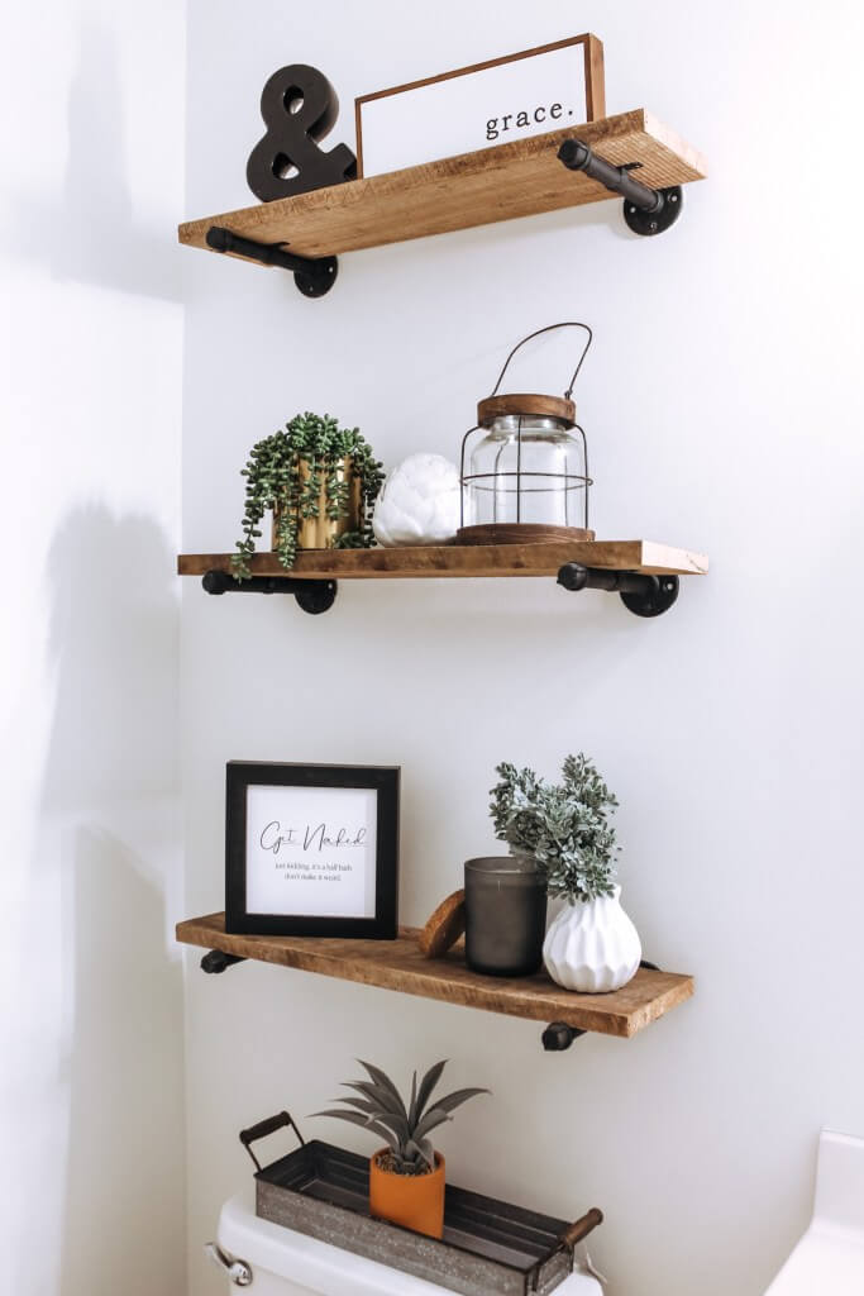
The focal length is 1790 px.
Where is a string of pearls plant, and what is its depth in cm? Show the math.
Position in the image: (308, 486)
Edges: (230, 558), (361, 434)
Apparent span = sqrt((361 - 230)**2 + (558 - 434)**2) = 180 px
Actual span ~ 19.7 cm
Depth = focal length * actual span / apparent span = 1790 * 19.7 / 180 = 195.9 cm
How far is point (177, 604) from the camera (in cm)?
232.7
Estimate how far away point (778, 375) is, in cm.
182.3
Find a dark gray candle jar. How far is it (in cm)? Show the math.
Position in the image: (504, 915)
Edges: (502, 856), (505, 975)
Apparent span = sqrt((505 - 502)**2 + (975 - 856)**2) = 119 px
Actual span ~ 12.4 cm
Depth = focal length * actual span / apparent span = 1790 * 12.4 / 119 = 186.5 cm
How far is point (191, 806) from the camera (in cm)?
231.8
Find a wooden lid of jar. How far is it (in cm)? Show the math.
Position in the image: (525, 408)
Edges: (477, 408), (576, 408)
Apparent span = 576 - 477 = 99 px
Actual span ~ 10.0 cm
Depth = focal length * actual span / apparent span = 1790 * 10.0 / 99 = 180.8 cm
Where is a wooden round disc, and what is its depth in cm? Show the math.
Position in the image: (520, 534)
Edges: (456, 534), (593, 533)
Apparent span = sqrt((593 - 456)**2 + (534 - 533)**2) = 137 px
Actual span ~ 13.8 cm
Depth = focal length * actual span / apparent span = 1790 * 13.8 / 137 = 180.3 cm
